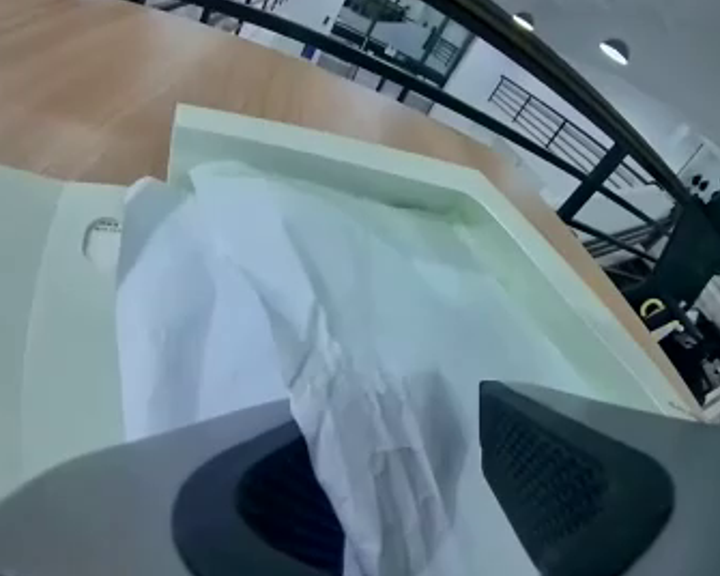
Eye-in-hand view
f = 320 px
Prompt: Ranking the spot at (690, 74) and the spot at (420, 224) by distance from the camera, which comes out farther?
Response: The spot at (690, 74)

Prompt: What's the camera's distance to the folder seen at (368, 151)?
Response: 0.19m

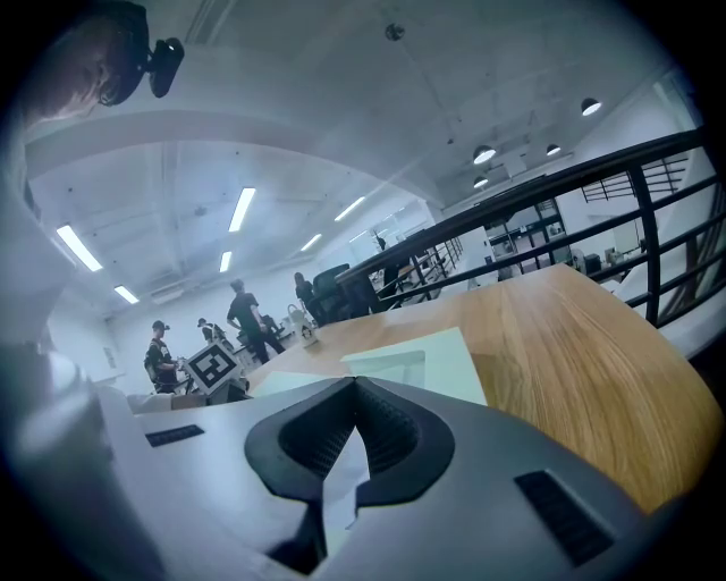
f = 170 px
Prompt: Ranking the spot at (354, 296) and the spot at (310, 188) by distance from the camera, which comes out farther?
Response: The spot at (310, 188)

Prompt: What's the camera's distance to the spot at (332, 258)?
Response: 5.67m

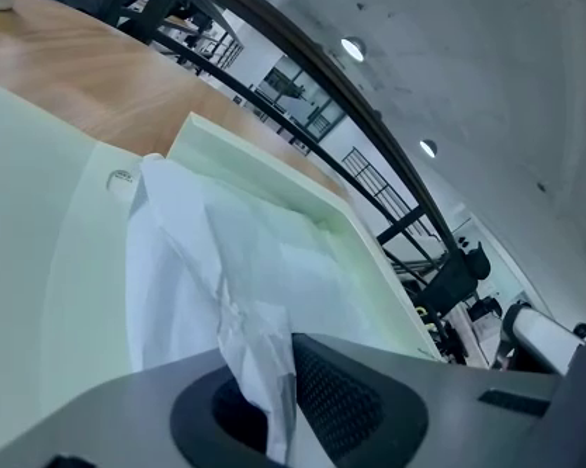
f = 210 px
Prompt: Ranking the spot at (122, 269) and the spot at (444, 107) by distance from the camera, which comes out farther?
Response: The spot at (444, 107)

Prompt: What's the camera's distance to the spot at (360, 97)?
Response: 0.61m

